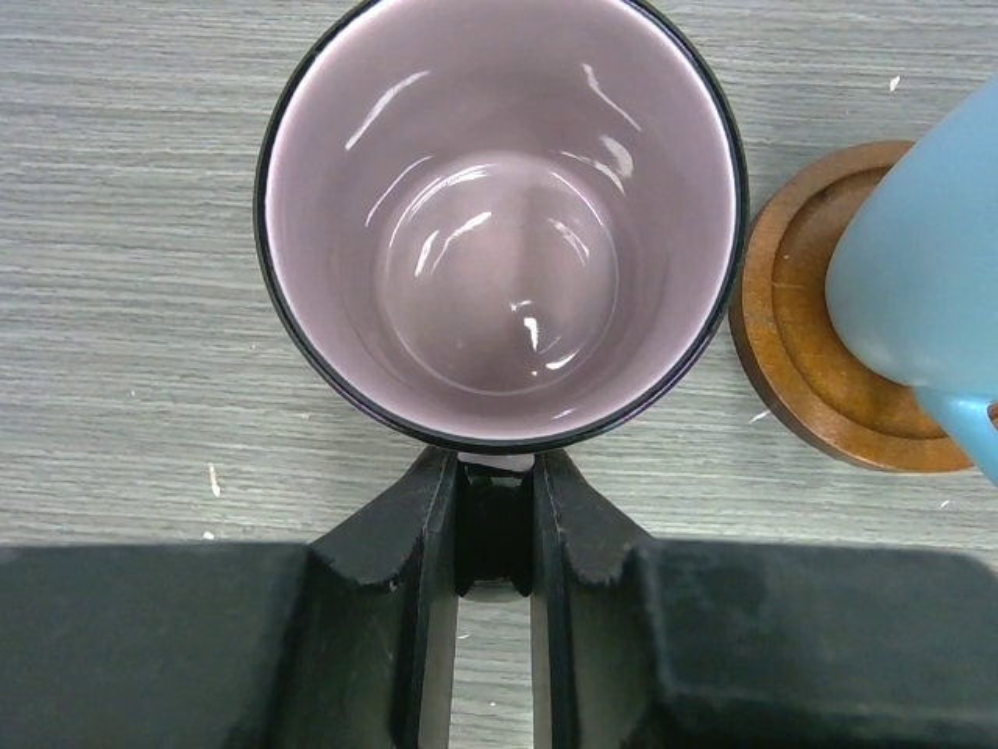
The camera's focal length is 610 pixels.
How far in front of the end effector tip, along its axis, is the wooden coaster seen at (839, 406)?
32 mm
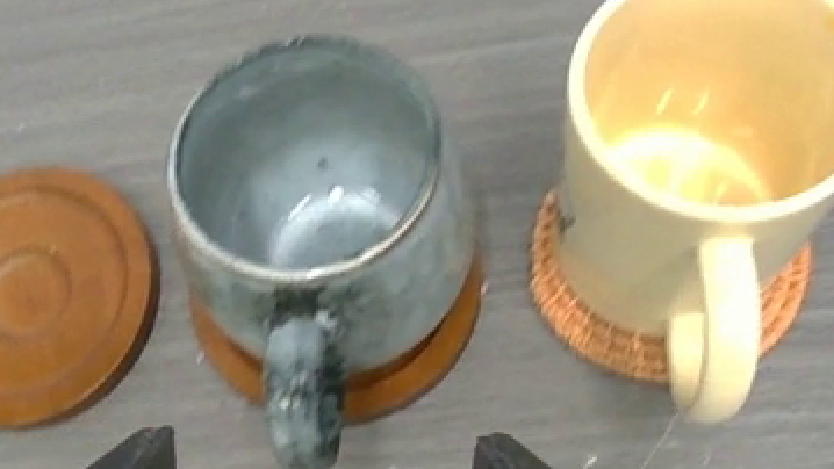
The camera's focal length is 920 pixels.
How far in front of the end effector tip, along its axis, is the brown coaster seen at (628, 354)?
118 mm
